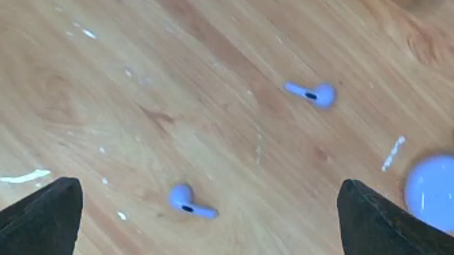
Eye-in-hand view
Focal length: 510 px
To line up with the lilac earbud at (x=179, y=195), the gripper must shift left.
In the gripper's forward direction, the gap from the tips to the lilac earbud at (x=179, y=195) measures 10cm.
